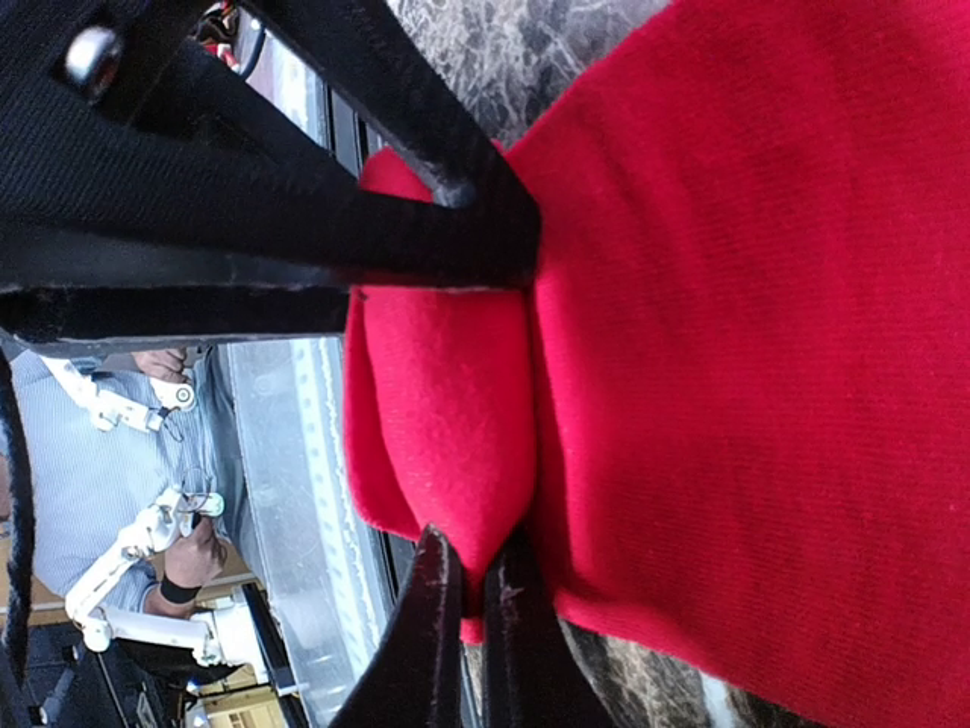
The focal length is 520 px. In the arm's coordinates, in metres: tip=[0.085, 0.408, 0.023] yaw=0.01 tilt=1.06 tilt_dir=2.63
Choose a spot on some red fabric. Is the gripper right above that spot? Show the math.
Red fabric: pixel (722, 395)
Spot straight below the gripper: (516, 538)
Error right in the picture ≈ 0.034 m
Error up in the picture ≈ 0.031 m
Picture right, in the arm's axes = (cos(yaw), sin(yaw)) = (cos(0.01), sin(0.01)) = (1.000, 0.010)
Picture up, in the arm's axes = (-sin(yaw), cos(yaw)) = (-0.010, 1.000)
Move = error right · picture right + error up · picture up = 0.034 · (1.000, 0.010) + 0.031 · (-0.010, 1.000) = (0.034, 0.031) m
Goal = tip + move = (0.085, 0.408) + (0.034, 0.031) = (0.119, 0.439) m
Distance to move = √(0.034² + 0.031²) = 0.046 m
Lined up (within 0.02 m)? 0.046 ≥ 0.02, so no
